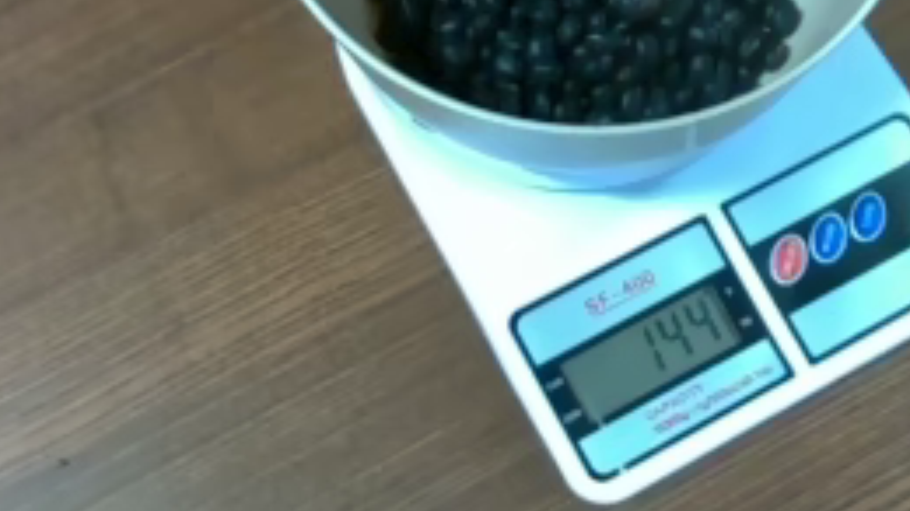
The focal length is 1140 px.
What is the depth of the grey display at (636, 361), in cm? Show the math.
Physical size ~ 5.2 cm
Edge pixels: (574, 396), (727, 311)
Apparent size = sqrt((727 - 574)**2 + (396 - 311)**2) = 175 px
Distance = focal length * physical size / apparent size = 1140 * 5.2 / 175 = 33.9 cm
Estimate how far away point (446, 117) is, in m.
0.262
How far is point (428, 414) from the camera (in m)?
0.342
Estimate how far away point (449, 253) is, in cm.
33.2
